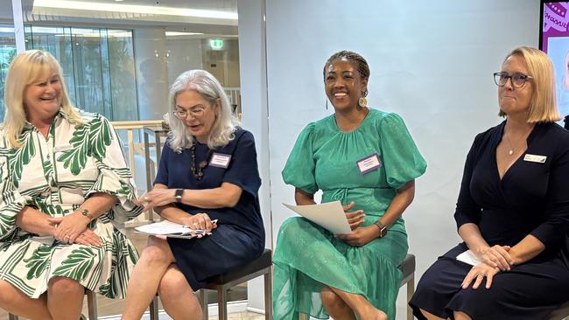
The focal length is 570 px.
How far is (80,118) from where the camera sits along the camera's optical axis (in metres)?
2.61

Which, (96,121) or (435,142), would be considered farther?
(435,142)

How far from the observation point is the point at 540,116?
2086 millimetres

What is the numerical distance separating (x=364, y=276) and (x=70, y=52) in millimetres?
2254

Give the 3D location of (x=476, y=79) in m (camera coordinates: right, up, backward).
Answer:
(1.02, 0.43, -3.02)

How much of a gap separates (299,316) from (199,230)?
57 cm

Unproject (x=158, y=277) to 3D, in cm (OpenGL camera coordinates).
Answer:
(-52, -48, -233)

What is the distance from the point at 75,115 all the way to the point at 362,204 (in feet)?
4.46

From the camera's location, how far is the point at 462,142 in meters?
3.10

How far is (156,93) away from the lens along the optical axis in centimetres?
351

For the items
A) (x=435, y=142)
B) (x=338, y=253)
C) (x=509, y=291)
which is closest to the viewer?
(x=509, y=291)

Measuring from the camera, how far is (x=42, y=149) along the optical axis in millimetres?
2523

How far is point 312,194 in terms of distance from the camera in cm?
265

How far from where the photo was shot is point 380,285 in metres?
2.34

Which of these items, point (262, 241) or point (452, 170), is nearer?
point (262, 241)

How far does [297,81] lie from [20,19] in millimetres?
1611

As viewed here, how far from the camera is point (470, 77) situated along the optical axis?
9.94ft

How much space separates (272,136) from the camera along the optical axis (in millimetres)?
3402

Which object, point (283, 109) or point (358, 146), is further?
point (283, 109)

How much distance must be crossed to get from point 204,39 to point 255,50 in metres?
0.33

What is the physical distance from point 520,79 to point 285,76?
4.98ft

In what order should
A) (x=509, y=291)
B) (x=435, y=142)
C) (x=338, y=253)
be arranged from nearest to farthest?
(x=509, y=291), (x=338, y=253), (x=435, y=142)

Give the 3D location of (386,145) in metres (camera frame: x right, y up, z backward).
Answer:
(0.44, 0.06, -2.45)
